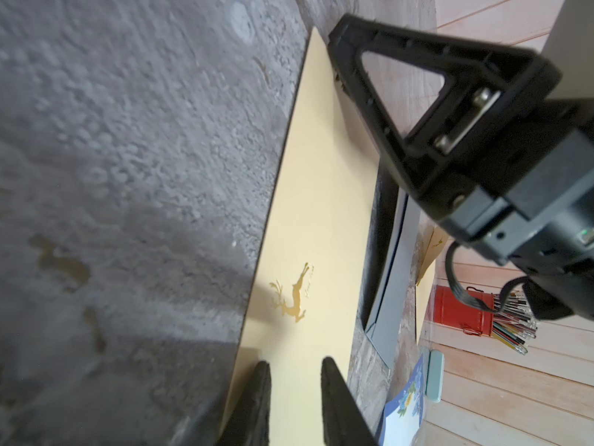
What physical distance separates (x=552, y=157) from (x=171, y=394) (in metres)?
0.13

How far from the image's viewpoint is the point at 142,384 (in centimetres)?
6.0

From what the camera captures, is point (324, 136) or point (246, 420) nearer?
point (246, 420)

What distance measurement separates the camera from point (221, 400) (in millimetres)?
80

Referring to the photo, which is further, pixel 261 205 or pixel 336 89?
pixel 336 89

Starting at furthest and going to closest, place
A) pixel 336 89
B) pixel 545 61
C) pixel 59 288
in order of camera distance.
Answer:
pixel 336 89 > pixel 545 61 > pixel 59 288

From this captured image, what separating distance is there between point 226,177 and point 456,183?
86 millimetres

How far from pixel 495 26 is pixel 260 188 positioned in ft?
1.75

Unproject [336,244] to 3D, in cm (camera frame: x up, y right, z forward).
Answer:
(-1.2, 2.2, 14.2)

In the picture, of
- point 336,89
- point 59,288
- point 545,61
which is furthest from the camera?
point 336,89

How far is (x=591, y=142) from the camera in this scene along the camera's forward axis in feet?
0.26

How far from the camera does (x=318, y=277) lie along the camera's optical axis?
127mm

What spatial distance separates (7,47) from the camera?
0.136 feet

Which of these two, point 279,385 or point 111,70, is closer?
point 111,70

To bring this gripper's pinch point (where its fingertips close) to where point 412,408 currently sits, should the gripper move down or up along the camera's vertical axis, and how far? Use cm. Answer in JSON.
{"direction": "down", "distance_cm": 15.8}

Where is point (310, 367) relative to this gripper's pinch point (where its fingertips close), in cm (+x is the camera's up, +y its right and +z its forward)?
(-1.6, 0.7, 3.0)

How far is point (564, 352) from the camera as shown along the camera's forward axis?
609 millimetres

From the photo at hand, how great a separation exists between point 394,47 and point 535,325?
2.143 feet

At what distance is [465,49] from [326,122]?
0.199 feet

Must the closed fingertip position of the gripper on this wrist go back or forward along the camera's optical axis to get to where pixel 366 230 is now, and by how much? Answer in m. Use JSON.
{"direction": "forward", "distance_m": 0.088}

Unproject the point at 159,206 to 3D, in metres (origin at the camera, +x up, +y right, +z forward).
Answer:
(0.004, -0.034, 0.062)

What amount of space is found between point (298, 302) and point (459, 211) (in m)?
0.07

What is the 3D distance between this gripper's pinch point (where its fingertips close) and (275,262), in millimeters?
39

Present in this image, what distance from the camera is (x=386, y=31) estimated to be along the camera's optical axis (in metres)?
0.11

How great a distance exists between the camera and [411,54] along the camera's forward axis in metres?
0.11

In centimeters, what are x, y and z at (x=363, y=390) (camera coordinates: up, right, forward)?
(-12.6, 5.3, 19.8)

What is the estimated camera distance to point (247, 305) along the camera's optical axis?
8.8 cm
